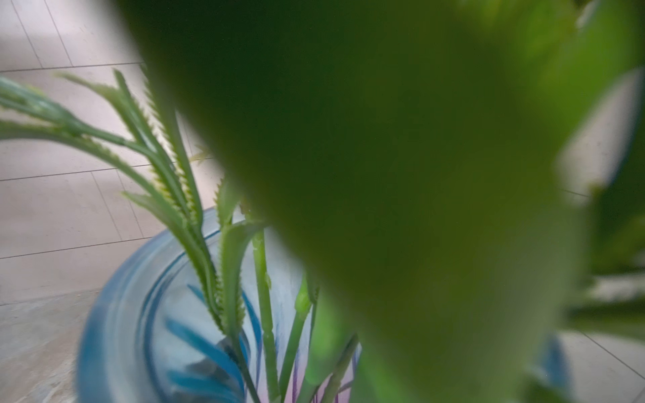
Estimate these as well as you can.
From the camera, how far is the surface at 116,64?
[1] 93.5 cm [2] 32.3 cm [3] 159.1 cm [4] 55.0 cm

2

Looking at this photo, what's the depth of the surface at 61,277?
[1] 38.8 cm [2] 23.0 cm

1

Is the surface at 221,169 located more distant from the camera compared to the surface at 48,307?
[1] No [2] Yes

1

